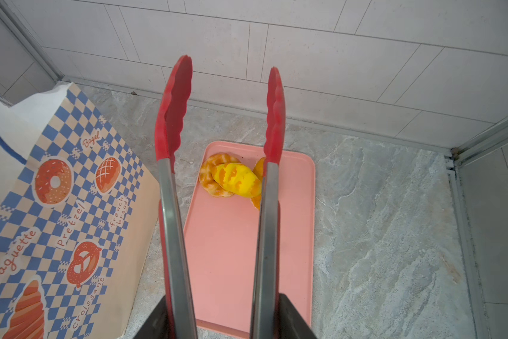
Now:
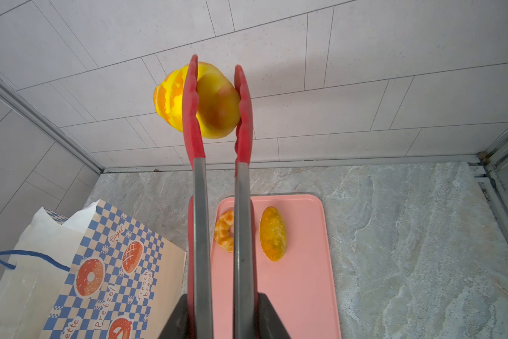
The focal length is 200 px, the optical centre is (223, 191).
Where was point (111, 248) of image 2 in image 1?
[83, 154]
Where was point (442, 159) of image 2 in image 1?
[425, 147]
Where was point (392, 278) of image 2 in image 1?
[363, 242]
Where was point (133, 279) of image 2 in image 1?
[106, 201]
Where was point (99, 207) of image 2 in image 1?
[71, 93]
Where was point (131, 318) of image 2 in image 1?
[101, 244]
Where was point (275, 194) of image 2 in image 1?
hidden
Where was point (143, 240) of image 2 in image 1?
[121, 159]
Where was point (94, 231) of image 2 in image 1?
[62, 123]
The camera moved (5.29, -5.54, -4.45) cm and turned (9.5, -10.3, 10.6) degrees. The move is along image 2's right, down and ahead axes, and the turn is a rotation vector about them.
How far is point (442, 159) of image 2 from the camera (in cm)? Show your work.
Same point in image 1: (425, 147)
Lens distortion: small
Without the rotation = (425, 147) rotated by (-9.5, 10.3, -10.6) degrees = (490, 128)
Shift in x = 490 - 442 = 48 px
Pixels from centre = 490 - 223 = 267 px
Depth = (focal length · move right - pixels from centre · move ahead) / shift = (200 · 5.29 - 267 · (-4.45)) / 48 = (1058 - (-1188.15)) / 48 = 2246.15 / 48 = 46.8 cm
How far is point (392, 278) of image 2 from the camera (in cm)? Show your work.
Same point in image 1: (363, 242)
Lens distortion: small, but non-square pixels can throw off triangulation
Estimated depth ≈ 38.2 cm
